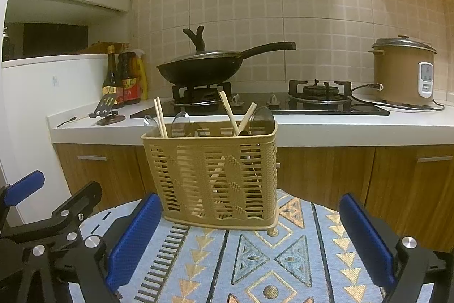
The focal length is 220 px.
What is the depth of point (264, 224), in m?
0.307
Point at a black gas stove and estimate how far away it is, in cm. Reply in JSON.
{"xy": [326, 98], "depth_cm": 66.9}
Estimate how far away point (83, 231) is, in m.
0.280
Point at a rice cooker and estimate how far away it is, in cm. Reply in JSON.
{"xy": [402, 60], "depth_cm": 61.0}
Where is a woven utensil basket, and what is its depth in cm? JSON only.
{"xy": [217, 180], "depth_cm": 28.6}
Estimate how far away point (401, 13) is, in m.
0.829
